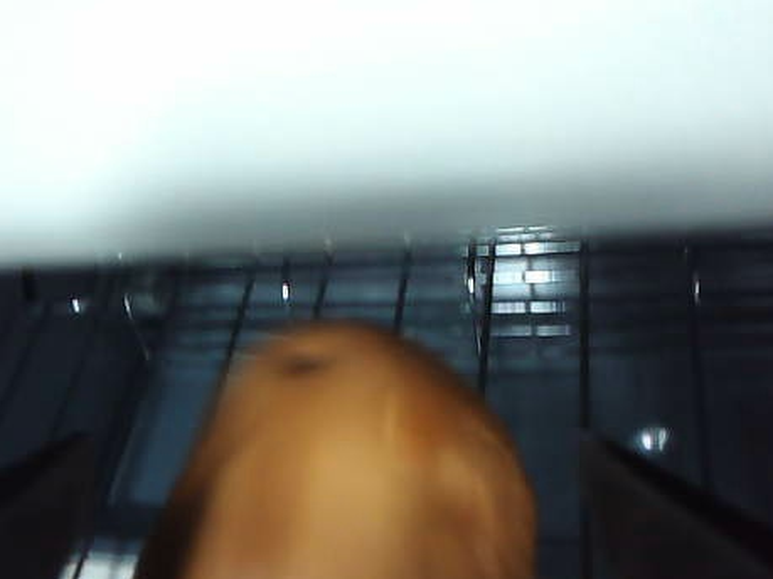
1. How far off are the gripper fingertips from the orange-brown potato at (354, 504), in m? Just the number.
0.049
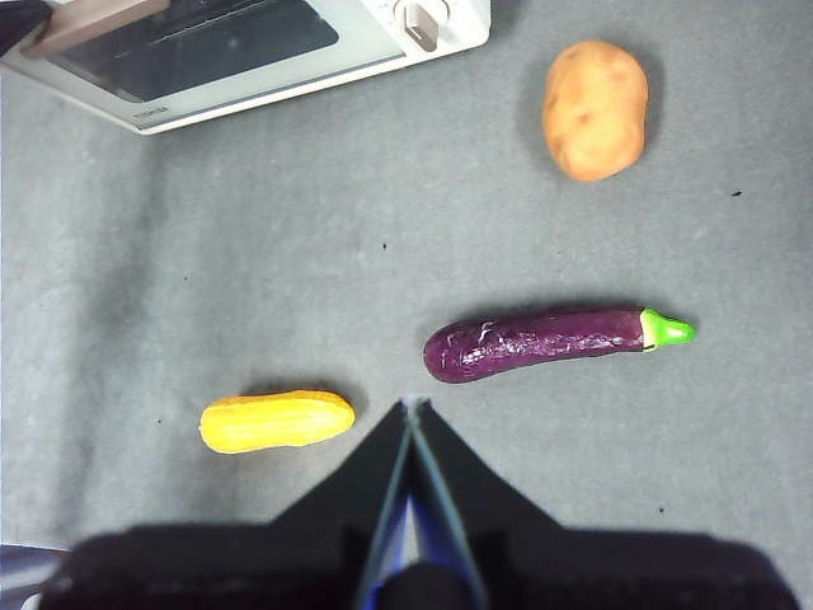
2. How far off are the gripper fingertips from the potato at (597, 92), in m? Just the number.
0.290
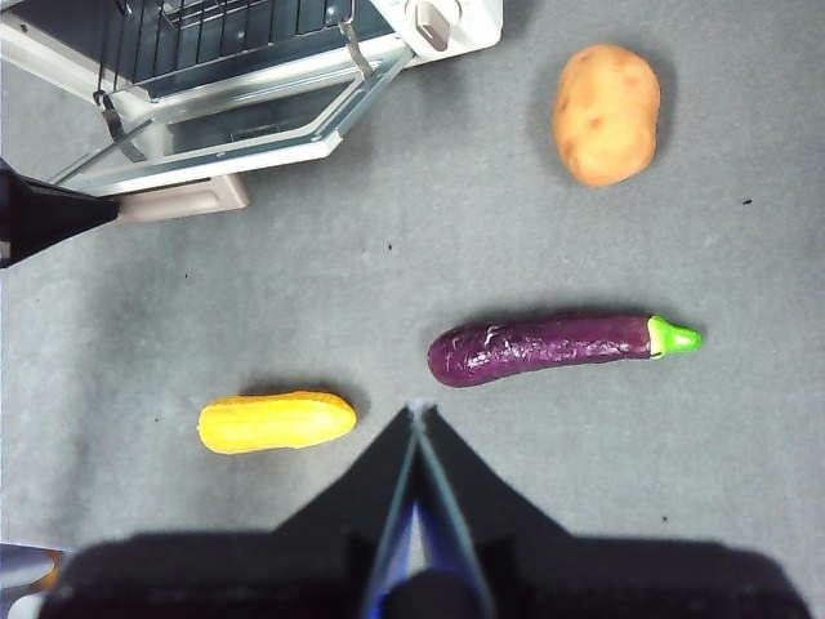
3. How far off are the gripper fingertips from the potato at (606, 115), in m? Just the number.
0.284
